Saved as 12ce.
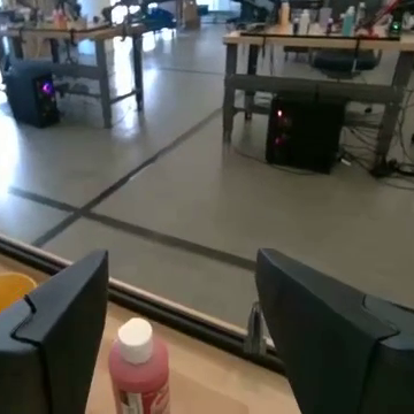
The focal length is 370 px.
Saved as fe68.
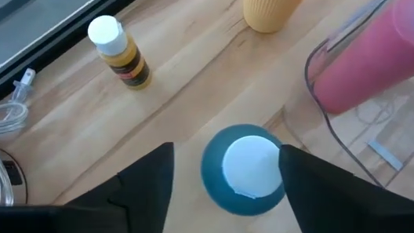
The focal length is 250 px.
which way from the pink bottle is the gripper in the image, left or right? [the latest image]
left

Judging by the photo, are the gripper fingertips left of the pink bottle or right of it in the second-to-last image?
right

